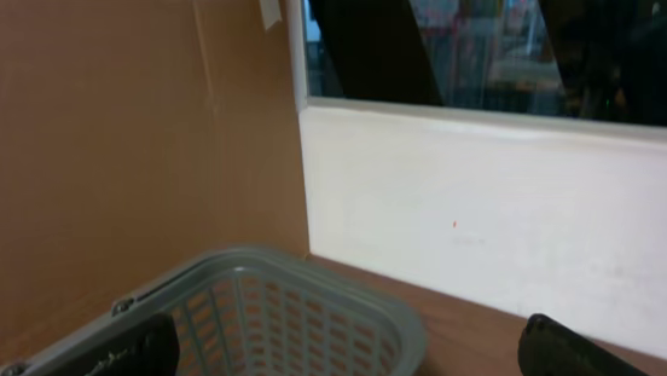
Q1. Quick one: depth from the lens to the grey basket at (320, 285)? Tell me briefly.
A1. 44.4 centimeters.

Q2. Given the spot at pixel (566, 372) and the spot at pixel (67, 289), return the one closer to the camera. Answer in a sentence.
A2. It's the spot at pixel (566, 372).

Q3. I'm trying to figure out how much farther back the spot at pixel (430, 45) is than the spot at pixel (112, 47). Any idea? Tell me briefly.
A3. About 18.8 centimeters further away.

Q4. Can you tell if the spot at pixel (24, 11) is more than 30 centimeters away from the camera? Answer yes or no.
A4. yes

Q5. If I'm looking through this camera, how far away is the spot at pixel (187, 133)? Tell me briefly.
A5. Roughly 60.2 centimeters.

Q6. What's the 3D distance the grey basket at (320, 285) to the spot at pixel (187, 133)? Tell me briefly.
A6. approx 32.3 centimeters

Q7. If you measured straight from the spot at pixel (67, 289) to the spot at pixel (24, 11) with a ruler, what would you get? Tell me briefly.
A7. Roughly 31.6 centimeters in a straight line.

